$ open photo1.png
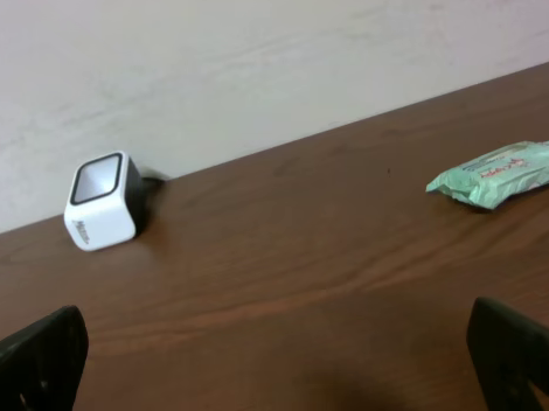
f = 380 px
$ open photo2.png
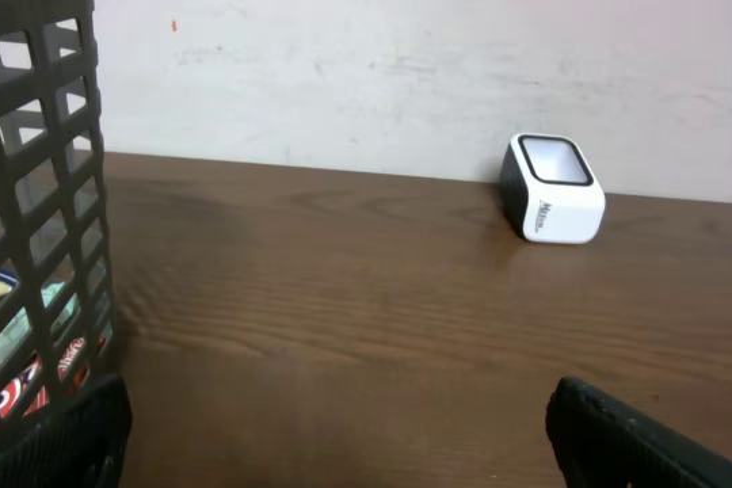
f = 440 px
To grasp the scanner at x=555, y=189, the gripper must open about 11.5cm.
